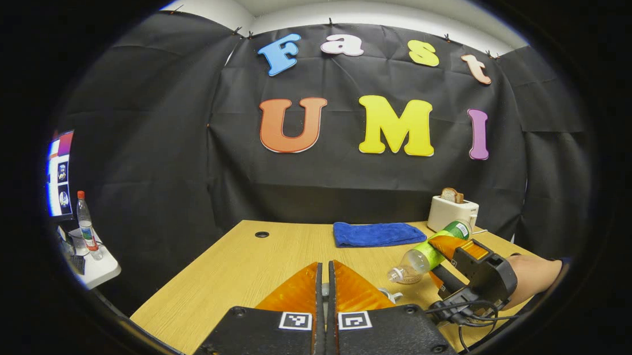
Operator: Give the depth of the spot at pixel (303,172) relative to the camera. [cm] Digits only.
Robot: 76.2
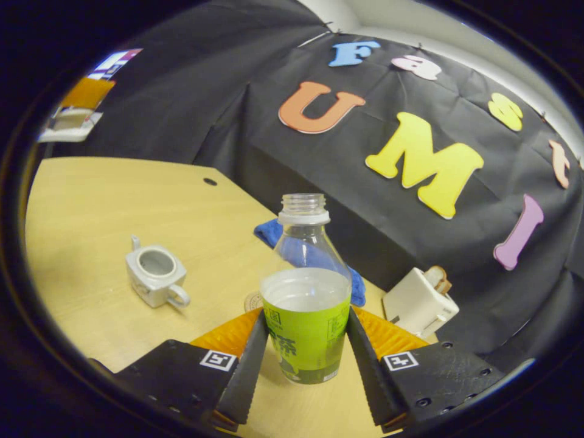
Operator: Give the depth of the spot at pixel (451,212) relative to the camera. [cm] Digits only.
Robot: 49.4
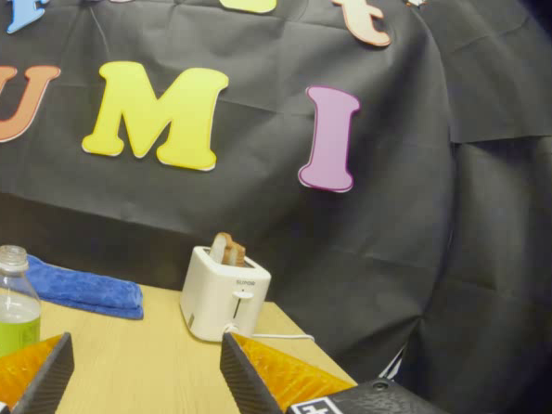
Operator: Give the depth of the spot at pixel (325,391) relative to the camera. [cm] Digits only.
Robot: 9.2
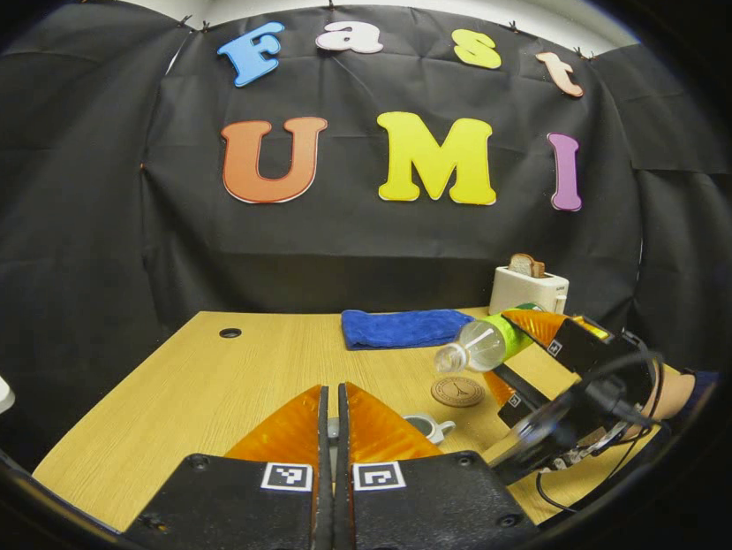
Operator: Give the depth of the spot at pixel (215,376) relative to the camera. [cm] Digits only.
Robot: 41.6
